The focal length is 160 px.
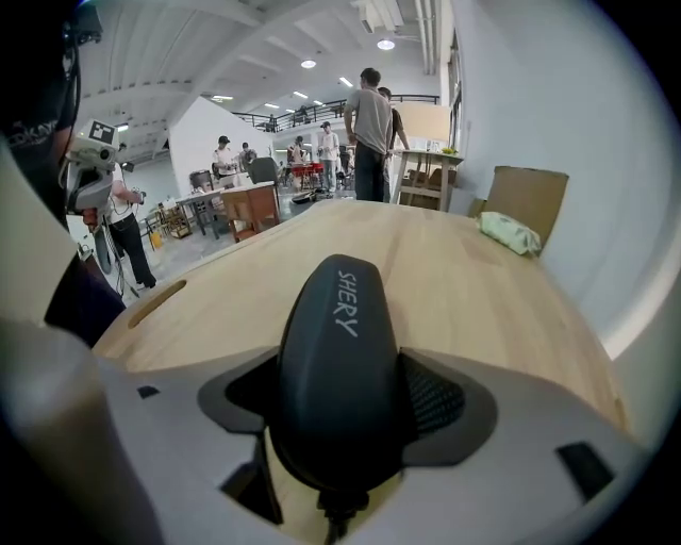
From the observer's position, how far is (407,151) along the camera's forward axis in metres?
1.005

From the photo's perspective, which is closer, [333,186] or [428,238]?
[428,238]

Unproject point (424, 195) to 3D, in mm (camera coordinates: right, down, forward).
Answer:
(671, -574, 1133)

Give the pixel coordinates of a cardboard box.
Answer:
[524, 201]

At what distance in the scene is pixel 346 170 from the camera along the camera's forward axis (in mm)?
3510

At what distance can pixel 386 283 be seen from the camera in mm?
181

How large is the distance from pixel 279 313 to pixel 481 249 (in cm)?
37.9

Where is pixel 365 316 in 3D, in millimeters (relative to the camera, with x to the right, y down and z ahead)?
(18, 35, 108)

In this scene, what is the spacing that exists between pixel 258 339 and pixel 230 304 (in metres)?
0.063

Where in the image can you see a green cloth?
(509,232)

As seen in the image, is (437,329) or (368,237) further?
(368,237)

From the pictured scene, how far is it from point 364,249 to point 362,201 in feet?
1.314

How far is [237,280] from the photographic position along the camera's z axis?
0.620ft

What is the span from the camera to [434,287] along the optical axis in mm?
175

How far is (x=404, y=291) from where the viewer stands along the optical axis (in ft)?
0.560

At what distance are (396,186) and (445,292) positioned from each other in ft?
4.136

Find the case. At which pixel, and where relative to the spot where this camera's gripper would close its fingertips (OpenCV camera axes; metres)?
[337, 350], offset (0.006, -0.002, -0.016)

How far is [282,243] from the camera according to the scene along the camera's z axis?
28.2 cm

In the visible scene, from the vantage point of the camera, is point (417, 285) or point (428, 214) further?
point (428, 214)

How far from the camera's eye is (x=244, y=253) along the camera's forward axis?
0.823ft
